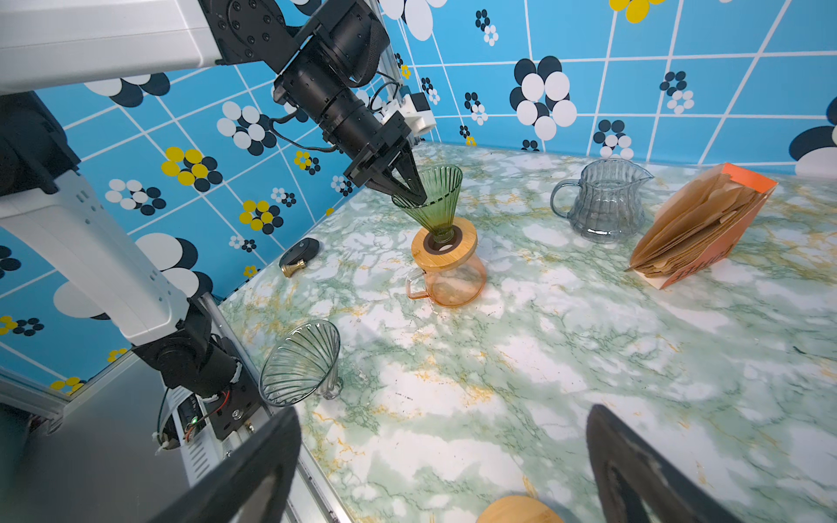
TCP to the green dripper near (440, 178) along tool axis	13.3in
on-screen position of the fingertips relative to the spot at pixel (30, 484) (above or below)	above
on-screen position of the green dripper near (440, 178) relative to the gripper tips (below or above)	above
